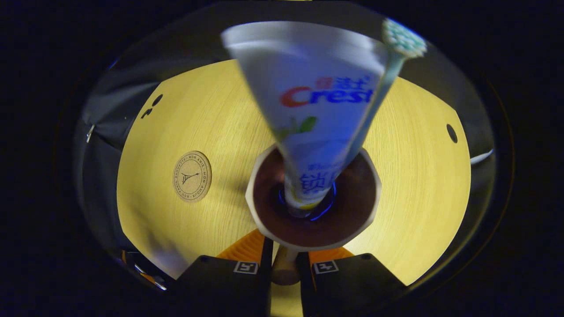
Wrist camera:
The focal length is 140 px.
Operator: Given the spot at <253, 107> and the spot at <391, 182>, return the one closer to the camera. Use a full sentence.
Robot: The nearer to the camera, of the spot at <253, 107> and the spot at <391, 182>, is the spot at <391, 182>.
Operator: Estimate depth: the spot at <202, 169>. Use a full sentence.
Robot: The camera depth at the spot at <202, 169> is 19.9 centimetres.
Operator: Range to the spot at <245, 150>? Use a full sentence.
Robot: The camera depth at the spot at <245, 150> is 19.7 centimetres.
